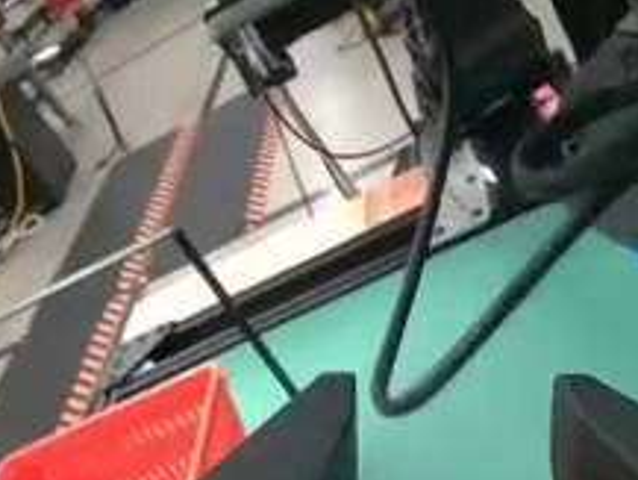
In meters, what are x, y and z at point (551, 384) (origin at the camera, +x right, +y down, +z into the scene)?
(0.129, 0.080, 0.521)

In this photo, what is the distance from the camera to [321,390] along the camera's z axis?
0.331 feet

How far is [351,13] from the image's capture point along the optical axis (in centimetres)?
102.6

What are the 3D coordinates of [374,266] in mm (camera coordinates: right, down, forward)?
(43, 20, 721)

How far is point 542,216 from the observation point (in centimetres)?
65.8

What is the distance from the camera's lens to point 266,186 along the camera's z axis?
3.065 meters

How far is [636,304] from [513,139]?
0.132 metres

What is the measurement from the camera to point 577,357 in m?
0.526

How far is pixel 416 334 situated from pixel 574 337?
0.118m

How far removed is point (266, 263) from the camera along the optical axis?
0.815m

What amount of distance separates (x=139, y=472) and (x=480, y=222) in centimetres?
29.1

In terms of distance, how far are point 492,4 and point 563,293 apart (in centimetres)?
17.8

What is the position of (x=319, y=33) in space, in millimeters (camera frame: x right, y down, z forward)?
(2, -250, 1163)

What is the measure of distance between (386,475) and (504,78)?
241 mm

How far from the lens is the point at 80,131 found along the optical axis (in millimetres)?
4723

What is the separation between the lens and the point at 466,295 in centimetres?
63.2

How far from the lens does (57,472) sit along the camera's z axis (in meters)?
0.558

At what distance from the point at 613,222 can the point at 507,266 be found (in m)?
0.336
